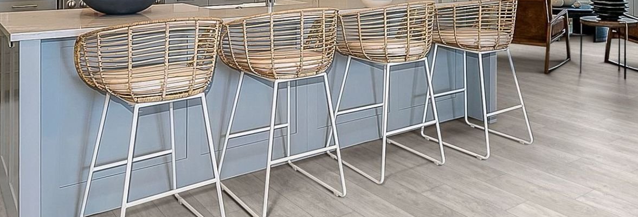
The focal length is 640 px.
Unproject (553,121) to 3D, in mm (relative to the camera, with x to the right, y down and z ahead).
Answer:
(1516, 82, 4122)

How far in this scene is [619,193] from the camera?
2.79 m

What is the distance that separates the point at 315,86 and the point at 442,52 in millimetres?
1080

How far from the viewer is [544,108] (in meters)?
4.48

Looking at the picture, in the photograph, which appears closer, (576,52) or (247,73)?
(247,73)

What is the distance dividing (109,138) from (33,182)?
38 cm

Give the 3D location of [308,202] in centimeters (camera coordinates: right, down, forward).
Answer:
(-5, 40, 272)

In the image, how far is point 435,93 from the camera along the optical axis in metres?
3.83

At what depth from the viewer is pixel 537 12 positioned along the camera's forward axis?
19.2 feet

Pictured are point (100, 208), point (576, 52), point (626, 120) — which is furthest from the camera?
point (576, 52)

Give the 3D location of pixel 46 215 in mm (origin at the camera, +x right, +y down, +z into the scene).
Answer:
(-1035, 407, 2403)

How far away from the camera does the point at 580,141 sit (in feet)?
11.9

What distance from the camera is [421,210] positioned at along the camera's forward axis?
2618 millimetres

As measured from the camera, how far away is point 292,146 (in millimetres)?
3146

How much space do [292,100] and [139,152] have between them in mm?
810

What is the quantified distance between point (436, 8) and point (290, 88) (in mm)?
960

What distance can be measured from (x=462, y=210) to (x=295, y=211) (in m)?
0.69

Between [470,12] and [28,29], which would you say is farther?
[470,12]

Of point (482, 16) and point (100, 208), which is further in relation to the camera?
point (482, 16)

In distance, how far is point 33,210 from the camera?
86.4 inches

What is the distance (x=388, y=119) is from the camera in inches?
143

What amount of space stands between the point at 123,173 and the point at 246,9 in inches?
37.6

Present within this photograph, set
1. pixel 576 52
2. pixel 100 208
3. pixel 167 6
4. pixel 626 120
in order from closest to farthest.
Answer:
pixel 100 208 < pixel 167 6 < pixel 626 120 < pixel 576 52
